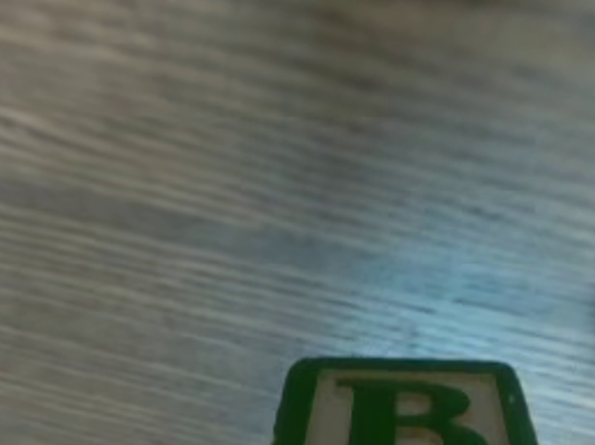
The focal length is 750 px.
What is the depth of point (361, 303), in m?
0.197
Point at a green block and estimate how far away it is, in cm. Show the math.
Position in the image: (405, 434)
Edges: (273, 432), (533, 438)
Size in pixels = sqrt((533 - 273)^2 + (438 - 432)^2) = 260 px
Real size ≈ 3.0 cm
Distance from the camera = focal length * real size / size in pixels = 750 * 3.0 / 260 = 8.7 cm
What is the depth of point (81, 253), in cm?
20.2
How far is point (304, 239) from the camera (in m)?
0.191
